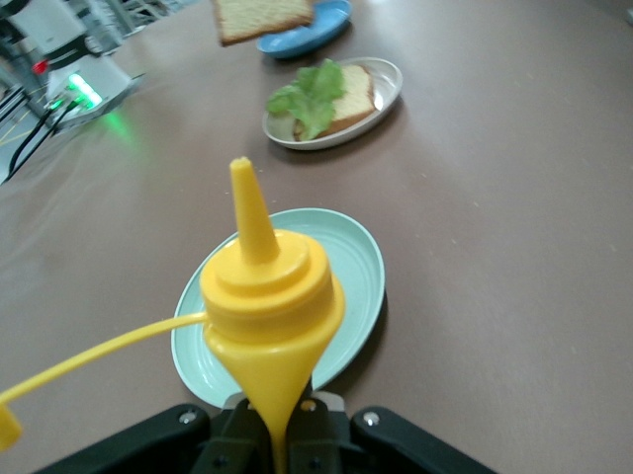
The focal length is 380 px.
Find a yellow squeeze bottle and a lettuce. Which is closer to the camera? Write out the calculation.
Yellow squeeze bottle: pixel (273, 298), depth ≈ 10.3 cm
Lettuce: pixel (309, 96), depth ≈ 52.1 cm
Comparison: 10.3 < 52.1
Closer: yellow squeeze bottle
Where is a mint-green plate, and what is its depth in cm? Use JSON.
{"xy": [350, 246], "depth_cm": 35.1}
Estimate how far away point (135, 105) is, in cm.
88.9
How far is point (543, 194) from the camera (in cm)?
33.0
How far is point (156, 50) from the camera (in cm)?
117.3
